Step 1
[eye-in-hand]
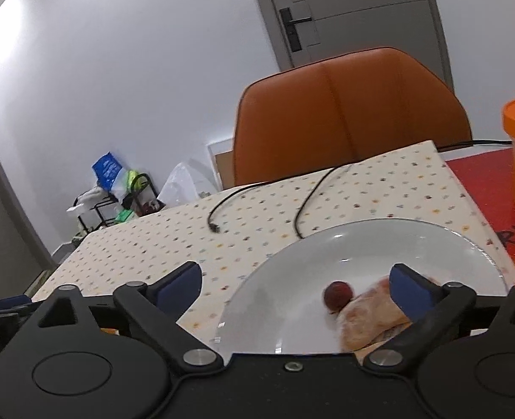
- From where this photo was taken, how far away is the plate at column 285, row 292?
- Approximately 0.9 feet
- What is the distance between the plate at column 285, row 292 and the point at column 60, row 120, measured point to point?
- Approximately 7.6 feet
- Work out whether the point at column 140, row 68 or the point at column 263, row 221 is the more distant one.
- The point at column 140, row 68
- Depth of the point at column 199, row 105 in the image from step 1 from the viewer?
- Approximately 5.6 feet
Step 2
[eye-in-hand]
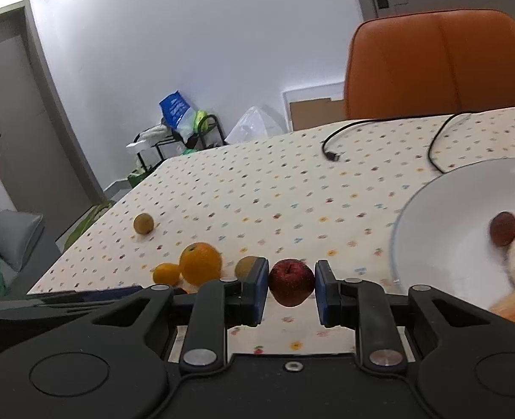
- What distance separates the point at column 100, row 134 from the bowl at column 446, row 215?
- Approximately 9.3 feet
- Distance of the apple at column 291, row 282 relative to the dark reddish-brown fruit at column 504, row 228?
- Approximately 0.6 feet
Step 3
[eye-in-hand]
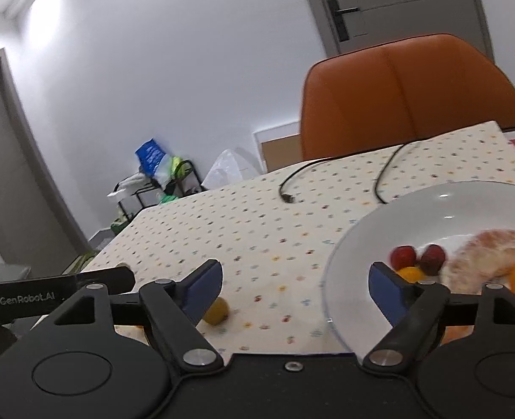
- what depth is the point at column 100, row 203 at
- Approximately 8.4 feet
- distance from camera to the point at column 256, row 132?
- Approximately 5.9 feet
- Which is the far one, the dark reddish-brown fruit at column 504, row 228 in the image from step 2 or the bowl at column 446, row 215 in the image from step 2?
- The bowl
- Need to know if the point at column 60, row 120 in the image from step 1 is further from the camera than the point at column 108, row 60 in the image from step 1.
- Yes
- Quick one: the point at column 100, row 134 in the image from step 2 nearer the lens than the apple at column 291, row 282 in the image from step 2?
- No
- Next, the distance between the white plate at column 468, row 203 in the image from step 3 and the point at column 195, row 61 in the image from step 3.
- Approximately 5.8 feet
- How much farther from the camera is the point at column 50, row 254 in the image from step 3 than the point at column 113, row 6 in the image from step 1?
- 3.0 feet
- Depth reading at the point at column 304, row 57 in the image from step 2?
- Approximately 5.1 feet
